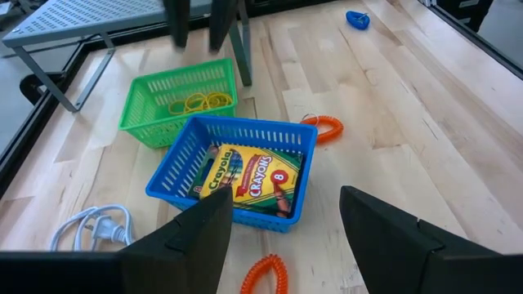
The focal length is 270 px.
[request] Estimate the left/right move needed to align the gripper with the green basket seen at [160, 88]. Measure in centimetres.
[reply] Left: 17 cm.
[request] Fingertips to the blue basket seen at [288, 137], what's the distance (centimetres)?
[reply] Around 19 cm.
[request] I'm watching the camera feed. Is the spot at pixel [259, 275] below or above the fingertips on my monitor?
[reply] Below.
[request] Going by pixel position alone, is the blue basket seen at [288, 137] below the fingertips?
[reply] No.
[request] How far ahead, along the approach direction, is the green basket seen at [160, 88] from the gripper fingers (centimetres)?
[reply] Around 32 cm.
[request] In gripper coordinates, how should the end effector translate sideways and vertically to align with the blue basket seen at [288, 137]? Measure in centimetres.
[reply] Right: 2 cm / down: 3 cm.
